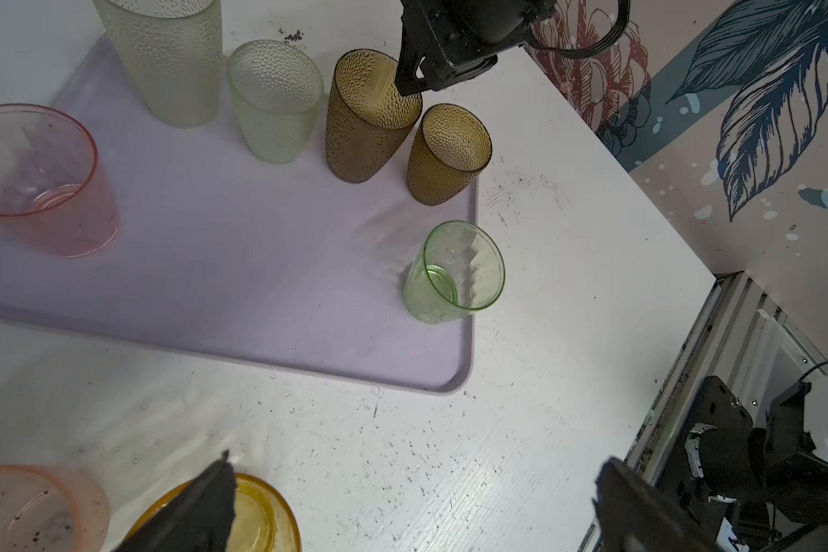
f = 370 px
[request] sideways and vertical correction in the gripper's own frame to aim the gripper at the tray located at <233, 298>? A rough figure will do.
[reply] left by 6 inches / down by 3 inches
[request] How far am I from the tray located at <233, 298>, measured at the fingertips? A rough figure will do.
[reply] 10 inches
